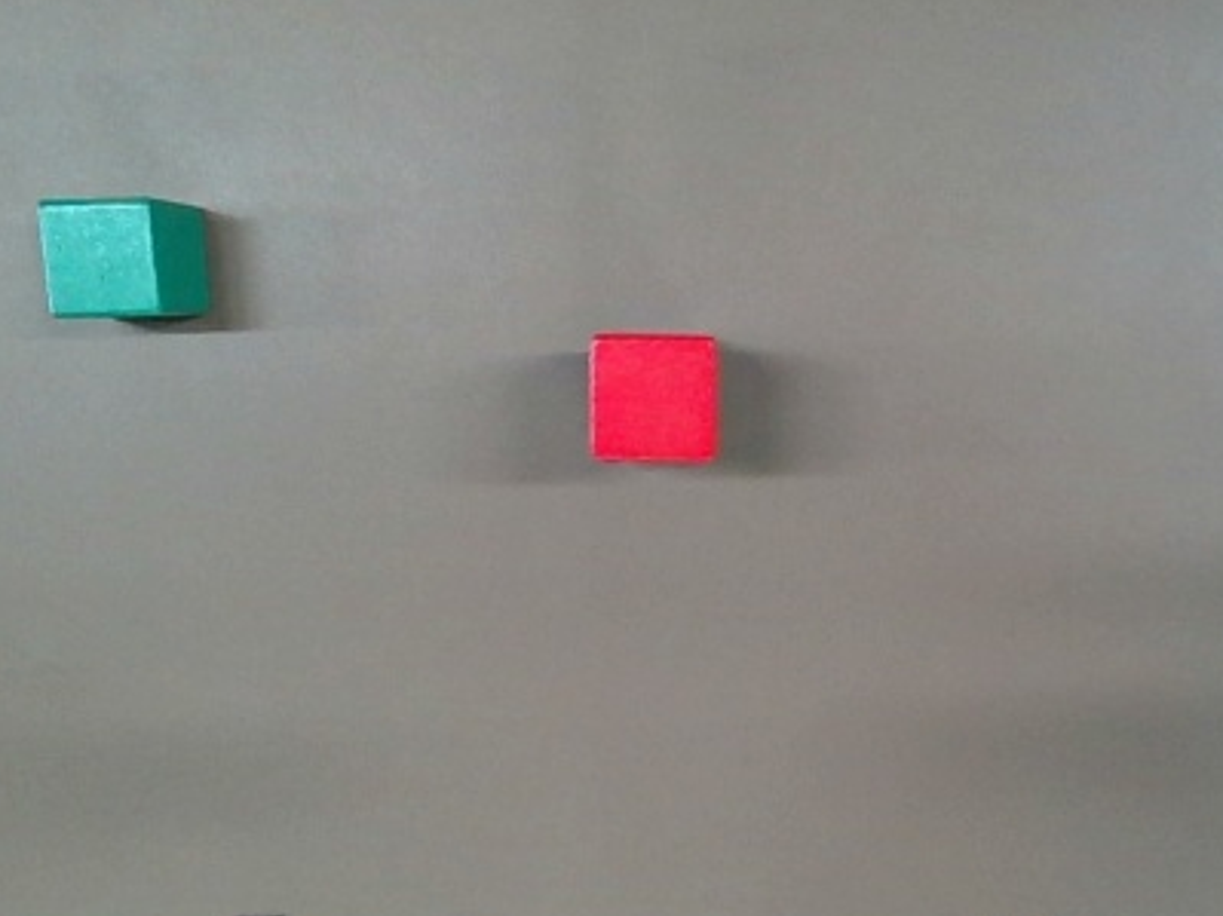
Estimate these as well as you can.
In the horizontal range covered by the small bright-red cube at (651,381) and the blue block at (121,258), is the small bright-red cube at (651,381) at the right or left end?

right

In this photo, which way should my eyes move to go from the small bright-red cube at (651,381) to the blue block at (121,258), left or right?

left

